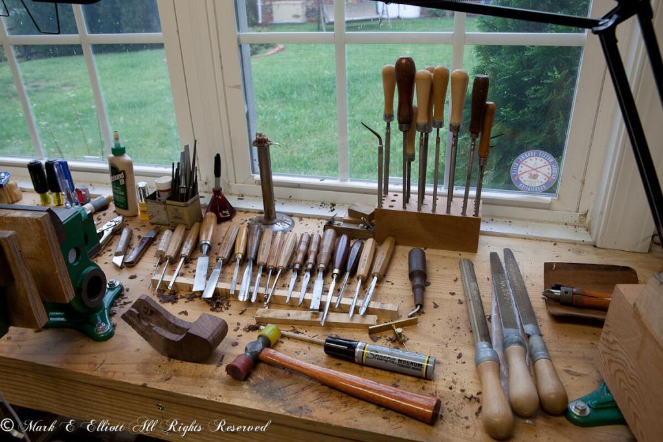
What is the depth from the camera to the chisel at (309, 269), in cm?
108.0
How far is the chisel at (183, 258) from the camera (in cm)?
117.7
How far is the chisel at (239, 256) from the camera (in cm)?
114.4
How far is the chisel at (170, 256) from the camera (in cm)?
116.6
